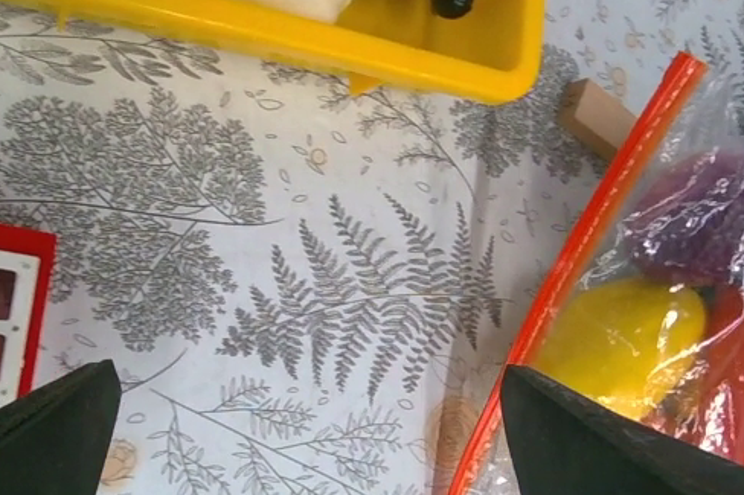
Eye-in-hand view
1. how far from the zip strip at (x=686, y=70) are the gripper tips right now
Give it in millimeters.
It's 227 millimeters.
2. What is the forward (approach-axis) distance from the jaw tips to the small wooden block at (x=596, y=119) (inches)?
Estimated 8.7 inches.
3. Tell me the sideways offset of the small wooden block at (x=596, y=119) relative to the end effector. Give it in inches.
About 6.1 inches right.
